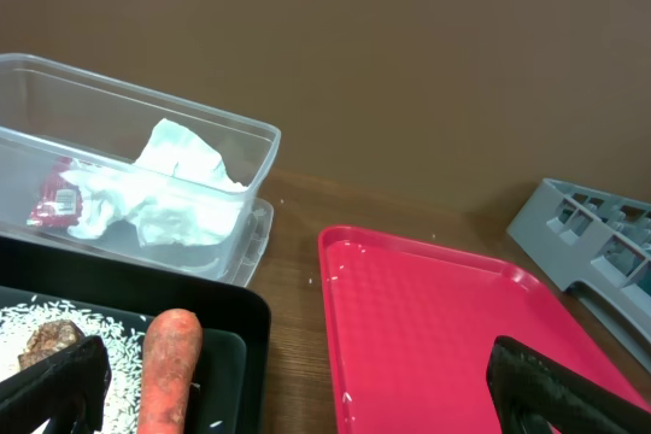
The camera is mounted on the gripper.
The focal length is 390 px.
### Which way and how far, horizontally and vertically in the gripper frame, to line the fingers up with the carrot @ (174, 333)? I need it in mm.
82 to the left and 106 down

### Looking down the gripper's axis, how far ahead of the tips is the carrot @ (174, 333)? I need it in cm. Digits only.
12.3

